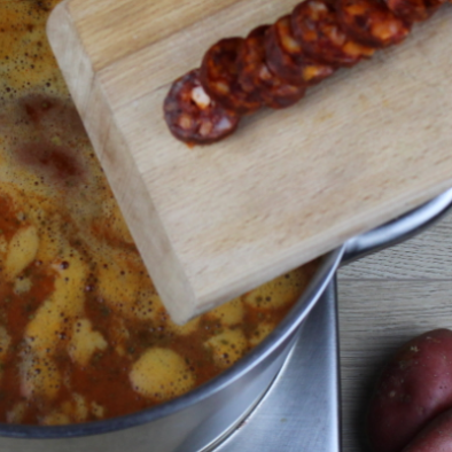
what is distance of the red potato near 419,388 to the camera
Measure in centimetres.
64.3 cm
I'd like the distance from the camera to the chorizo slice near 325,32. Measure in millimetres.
474 mm
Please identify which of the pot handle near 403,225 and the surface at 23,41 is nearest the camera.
the pot handle near 403,225
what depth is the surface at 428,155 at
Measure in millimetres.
490 mm
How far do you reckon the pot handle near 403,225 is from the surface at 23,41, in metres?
0.233 m
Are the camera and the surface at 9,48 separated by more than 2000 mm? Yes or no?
no
